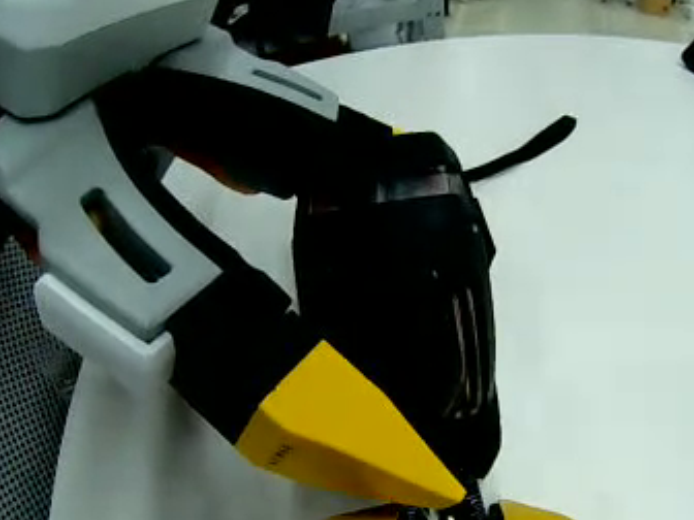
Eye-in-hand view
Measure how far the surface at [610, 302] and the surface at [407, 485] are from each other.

About 120 mm, straight-line.

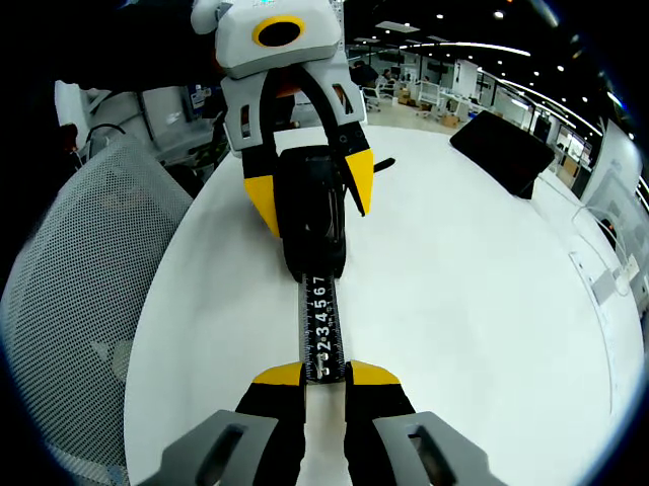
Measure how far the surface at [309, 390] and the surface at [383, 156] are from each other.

About 332 mm, straight-line.

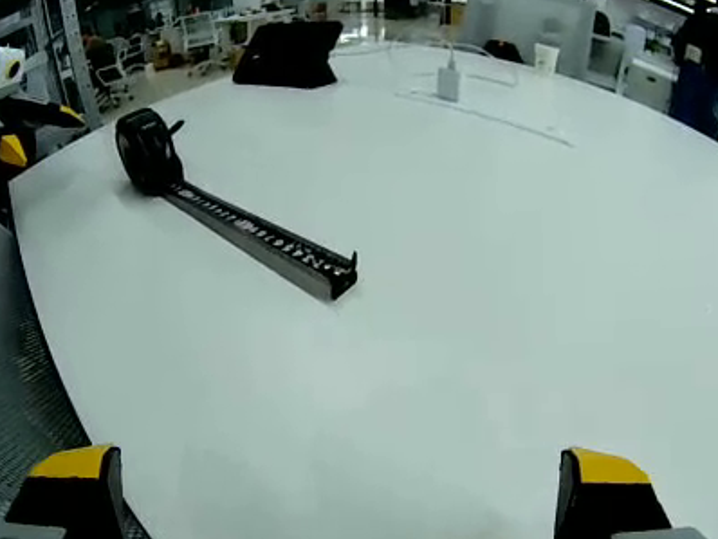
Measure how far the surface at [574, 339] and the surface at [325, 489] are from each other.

About 167 mm, straight-line.

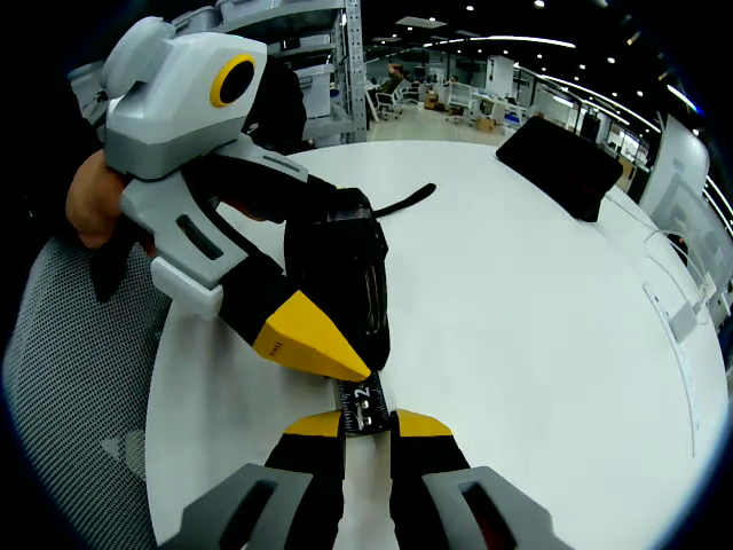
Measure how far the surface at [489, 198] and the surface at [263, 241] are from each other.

About 264 mm, straight-line.

